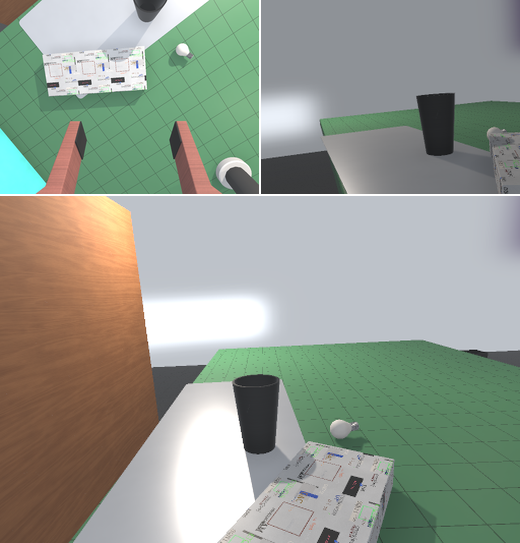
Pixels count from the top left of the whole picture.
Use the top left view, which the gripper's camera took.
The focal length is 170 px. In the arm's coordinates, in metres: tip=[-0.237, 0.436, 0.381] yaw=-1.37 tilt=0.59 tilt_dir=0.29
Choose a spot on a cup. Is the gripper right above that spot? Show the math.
Cup: at (148, 7)
Going straight down, the gripper lands at: (134, 87)
Error right in the picture: about 0.033 m
Error up in the picture: about 0.201 m
Picture right, in the arm's axes = (cos(yaw), sin(yaw)) = (cos(-1.37), sin(-1.37)) = (0.199, -0.980)
Picture up, in the arm's axes = (-sin(yaw), cos(yaw)) = (0.980, 0.199)
Move = error right * picture right + error up * picture up = 0.033 * (0.199, -0.980) + 0.201 * (0.980, 0.199) = (0.204, 0.008) m
New position = tip + move = (-0.237, 0.436) + (0.204, 0.008) = (-0.033, 0.444) m
Length of the move = sqrt(0.204^2 + 0.008^2) = 0.204 m
Lined up (within 0.02 m)? 0.204 >= 0.02, so no
